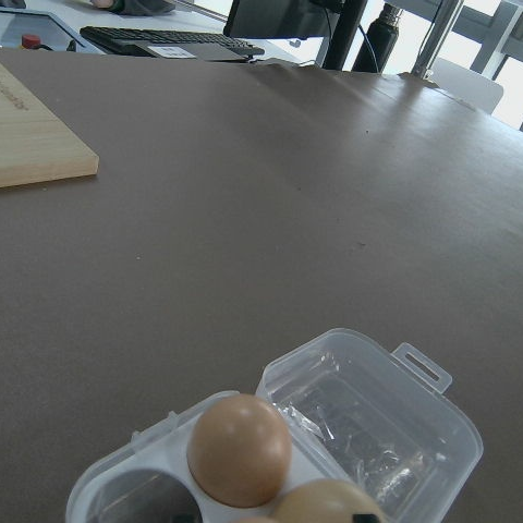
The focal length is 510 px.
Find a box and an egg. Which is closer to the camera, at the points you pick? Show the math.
Box: at (372, 420), depth ~ 29.1 cm
Egg: at (238, 449), depth ~ 19.5 cm
Compare the depths: 19.5 < 29.1
Closer: egg
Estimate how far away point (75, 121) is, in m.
0.49
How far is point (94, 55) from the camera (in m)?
0.65
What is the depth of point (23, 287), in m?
0.30
